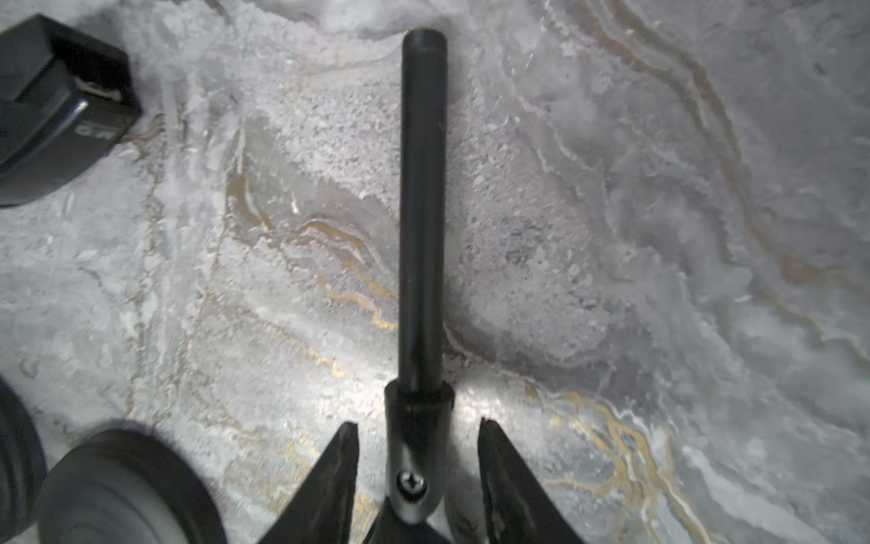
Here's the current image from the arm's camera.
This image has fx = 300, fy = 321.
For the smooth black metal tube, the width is 15 millimeters.
